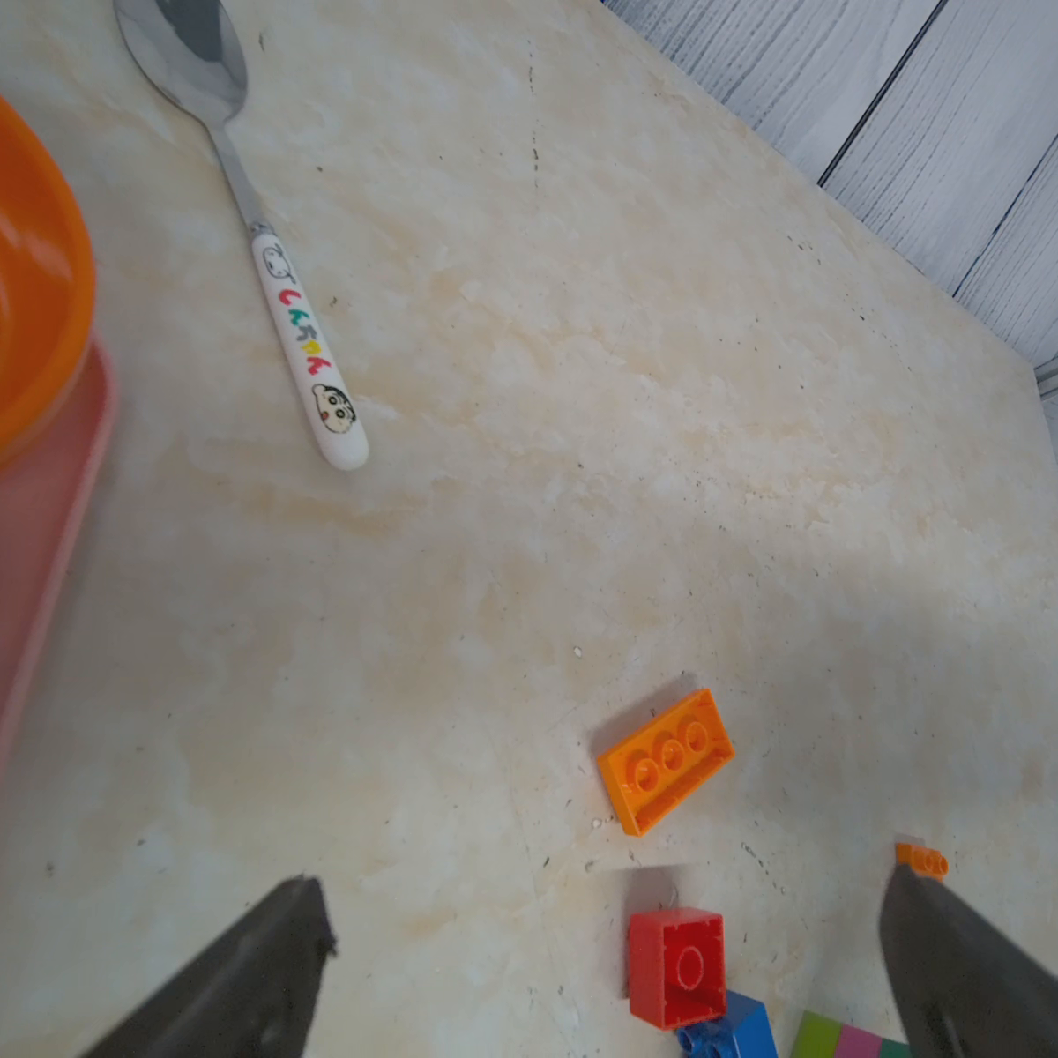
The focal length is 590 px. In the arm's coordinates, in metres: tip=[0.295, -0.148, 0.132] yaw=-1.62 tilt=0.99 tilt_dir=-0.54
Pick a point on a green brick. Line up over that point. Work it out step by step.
Green brick: pixel (815, 1026)
Spot straight below the gripper: (368, 849)
Error right in the image ≈ 0.204 m
Error up in the image ≈ -0.075 m
Image right, in the arm's axes = (cos(yaw), sin(yaw)) = (cos(-1.62), sin(-1.62)) = (-0.049, -0.999)
Image up, in the arm's axes = (-sin(yaw), cos(yaw)) = (0.999, -0.049)
Move = error right * image right + error up * image up = 0.204 * (-0.049, -0.999) + (-0.075) * (0.999, -0.049) = (-0.085, -0.200) m
Target = tip + move = (0.295, -0.148) + (-0.085, -0.200) = (0.210, -0.348) m
Length of the move = sqrt((-0.085)^2 + (-0.200)^2) = 0.217 m
Lined up before moving (within 0.02 m)? 0.217 >= 0.02, so no
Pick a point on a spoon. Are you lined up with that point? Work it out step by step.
Spoon: pixel (180, 38)
Spot straight below the gripper: (368, 849)
Error right in the image ≈ -0.100 m
Error up in the image ≈ 0.243 m
Image right, in the arm's axes = (cos(yaw), sin(yaw)) = (cos(-1.62), sin(-1.62)) = (-0.049, -0.999)
Image up, in the arm's axes = (-sin(yaw), cos(yaw)) = (0.999, -0.049)
Move = error right * image right + error up * image up = -0.100 * (-0.049, -0.999) + 0.243 * (0.999, -0.049) = (0.248, 0.088) m
Target = tip + move = (0.295, -0.148) + (0.248, 0.088) = (0.543, -0.060) m
Length of the move = sqrt(0.248^2 + 0.088^2) = 0.263 m
Lined up (within 0.02 m)? 0.263 >= 0.02, so no
